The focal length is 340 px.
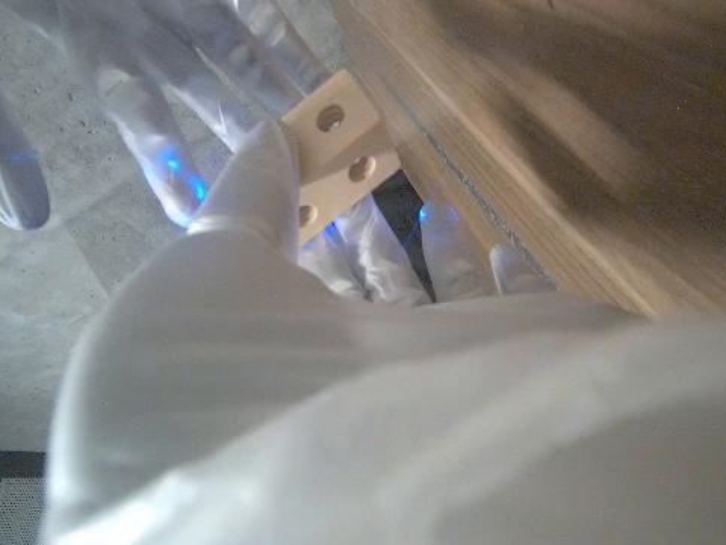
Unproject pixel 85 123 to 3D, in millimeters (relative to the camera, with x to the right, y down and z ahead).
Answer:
(-485, -241, 667)

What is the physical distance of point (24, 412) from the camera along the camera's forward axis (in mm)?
1160

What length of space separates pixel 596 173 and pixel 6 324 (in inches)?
48.79

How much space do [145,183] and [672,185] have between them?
0.876 meters

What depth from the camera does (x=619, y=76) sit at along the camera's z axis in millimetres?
118

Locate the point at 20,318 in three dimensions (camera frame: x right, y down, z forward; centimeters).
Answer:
(-81.8, 10.5, 91.7)

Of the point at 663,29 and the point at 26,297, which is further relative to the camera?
the point at 26,297

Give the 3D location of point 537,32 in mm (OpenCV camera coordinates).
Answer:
(81, -102, 150)

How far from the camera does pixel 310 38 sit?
2.184 feet

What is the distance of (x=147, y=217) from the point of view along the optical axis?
2.700ft

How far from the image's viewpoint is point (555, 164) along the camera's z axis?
18.1cm

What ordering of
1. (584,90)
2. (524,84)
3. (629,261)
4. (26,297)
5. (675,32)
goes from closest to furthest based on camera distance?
(675,32) → (584,90) → (629,261) → (524,84) → (26,297)

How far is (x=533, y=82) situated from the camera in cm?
16.9

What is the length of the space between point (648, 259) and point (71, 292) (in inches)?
44.64

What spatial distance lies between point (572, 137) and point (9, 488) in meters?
1.781

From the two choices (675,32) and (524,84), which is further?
(524,84)

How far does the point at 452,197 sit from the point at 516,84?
0.843 ft

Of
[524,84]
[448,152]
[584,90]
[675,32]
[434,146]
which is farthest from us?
[434,146]

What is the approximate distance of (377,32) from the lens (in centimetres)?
41.4

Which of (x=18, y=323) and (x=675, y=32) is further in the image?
(x=18, y=323)

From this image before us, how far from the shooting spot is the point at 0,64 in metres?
0.586

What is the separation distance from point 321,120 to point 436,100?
239 mm

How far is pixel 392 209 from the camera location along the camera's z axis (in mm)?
749
